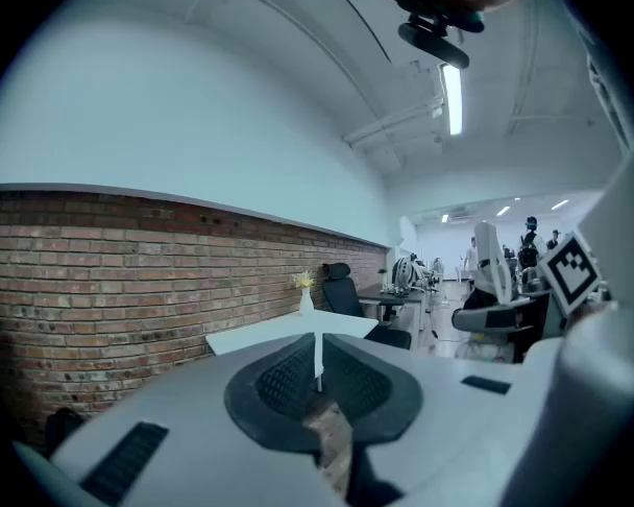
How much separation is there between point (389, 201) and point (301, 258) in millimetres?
2860

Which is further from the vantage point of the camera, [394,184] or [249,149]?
[394,184]

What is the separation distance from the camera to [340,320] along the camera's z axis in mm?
959

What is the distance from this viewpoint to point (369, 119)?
1800 mm

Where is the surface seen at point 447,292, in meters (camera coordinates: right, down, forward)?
(4.094, 1.208, 4.015)

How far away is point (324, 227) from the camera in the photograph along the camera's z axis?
53.10 inches

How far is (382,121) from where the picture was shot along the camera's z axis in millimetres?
1643

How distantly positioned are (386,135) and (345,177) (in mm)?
1400

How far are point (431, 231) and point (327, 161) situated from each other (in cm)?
586.6

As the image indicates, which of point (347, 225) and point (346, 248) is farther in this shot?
point (346, 248)

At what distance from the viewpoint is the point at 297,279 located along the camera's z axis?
1114mm

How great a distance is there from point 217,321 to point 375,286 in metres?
2.032

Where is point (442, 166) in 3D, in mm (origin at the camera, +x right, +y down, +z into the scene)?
(2646, -1856, 2566)

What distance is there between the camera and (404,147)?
2.648 m

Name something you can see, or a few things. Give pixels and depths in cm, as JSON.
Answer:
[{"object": "white table", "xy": [297, 328], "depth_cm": 86.9}, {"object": "small vase", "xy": [303, 293], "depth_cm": 109.5}]

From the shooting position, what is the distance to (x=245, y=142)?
0.820 meters

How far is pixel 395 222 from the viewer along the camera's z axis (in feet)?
10.249

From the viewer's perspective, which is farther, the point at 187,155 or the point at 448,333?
the point at 448,333
